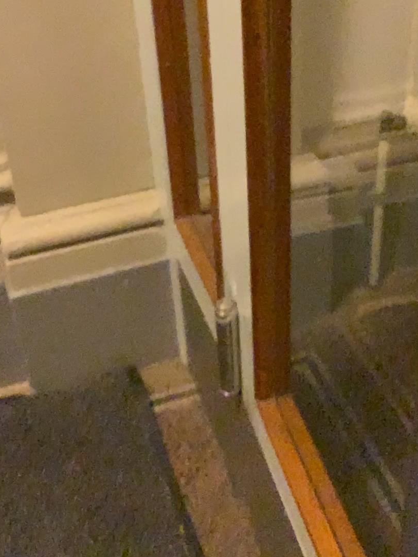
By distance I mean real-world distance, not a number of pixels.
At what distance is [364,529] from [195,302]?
1.82 feet

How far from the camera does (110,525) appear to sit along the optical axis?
157 cm

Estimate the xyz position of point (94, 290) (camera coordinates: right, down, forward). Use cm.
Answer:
(-23, 2, 169)

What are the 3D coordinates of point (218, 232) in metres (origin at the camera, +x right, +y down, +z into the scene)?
(0.01, -0.07, 1.21)

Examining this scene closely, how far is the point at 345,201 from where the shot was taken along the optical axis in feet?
6.20

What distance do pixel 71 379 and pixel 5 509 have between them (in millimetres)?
311

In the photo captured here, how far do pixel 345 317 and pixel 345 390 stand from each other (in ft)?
0.68

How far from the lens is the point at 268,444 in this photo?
1.20 m

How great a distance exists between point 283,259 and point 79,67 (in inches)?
23.8

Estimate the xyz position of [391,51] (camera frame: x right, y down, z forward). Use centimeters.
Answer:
(39, -49, 174)

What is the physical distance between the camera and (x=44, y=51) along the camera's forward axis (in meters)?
1.41

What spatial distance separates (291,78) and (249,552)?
864mm

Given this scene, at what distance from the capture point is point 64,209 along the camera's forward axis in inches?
63.3

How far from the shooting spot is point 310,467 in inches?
45.0

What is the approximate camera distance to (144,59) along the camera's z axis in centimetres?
140

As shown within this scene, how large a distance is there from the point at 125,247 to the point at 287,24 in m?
0.85

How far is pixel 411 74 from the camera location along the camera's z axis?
5.80 feet

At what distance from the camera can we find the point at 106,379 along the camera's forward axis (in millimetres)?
1823
